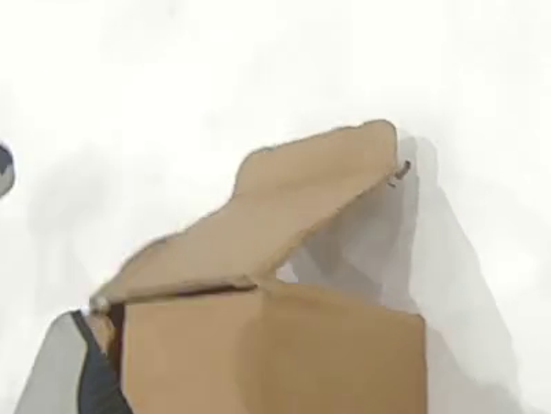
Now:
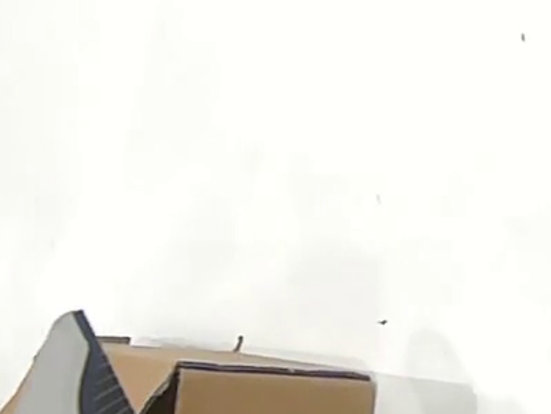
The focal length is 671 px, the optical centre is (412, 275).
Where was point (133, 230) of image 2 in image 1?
[289, 8]
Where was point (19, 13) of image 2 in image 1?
out of view
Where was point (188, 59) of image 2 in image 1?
out of view
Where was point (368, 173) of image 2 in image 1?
out of view
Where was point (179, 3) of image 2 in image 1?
out of view
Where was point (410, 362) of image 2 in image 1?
out of view
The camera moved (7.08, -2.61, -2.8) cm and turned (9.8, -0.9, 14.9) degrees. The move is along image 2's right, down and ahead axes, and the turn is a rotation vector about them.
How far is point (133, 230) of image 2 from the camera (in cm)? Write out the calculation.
Match in image 1: (289, 8)
Lens distortion: too large to triangulate
Estimated depth ~ 33.4 cm
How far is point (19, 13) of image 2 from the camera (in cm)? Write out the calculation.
Match in image 1: out of view, so can't triangulate
Estimated depth ~ 49.6 cm
